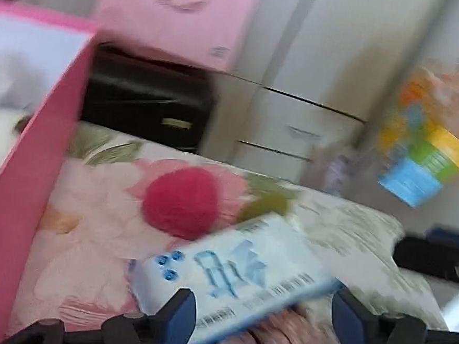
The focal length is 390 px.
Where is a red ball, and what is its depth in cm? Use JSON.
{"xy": [182, 201], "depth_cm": 28.4}
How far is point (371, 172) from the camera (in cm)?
107.9
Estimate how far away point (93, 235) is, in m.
0.261
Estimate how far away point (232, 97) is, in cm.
102.7
